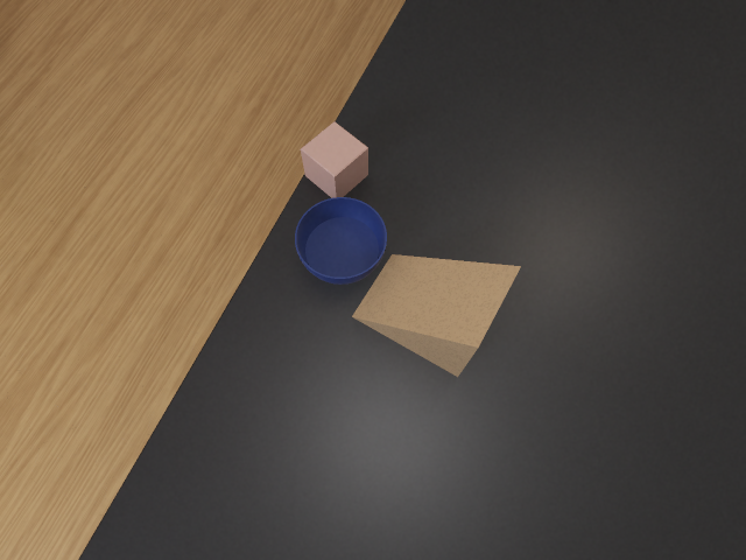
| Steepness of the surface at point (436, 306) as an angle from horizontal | 40° |
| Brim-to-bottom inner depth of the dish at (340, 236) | 2.4 centimeters |
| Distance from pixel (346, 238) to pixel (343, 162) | 6.8 centimeters |
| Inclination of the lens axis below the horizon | 67° |
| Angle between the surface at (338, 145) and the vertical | 90° |
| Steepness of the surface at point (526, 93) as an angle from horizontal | 0° |
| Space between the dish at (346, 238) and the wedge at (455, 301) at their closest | 0.7 centimeters |
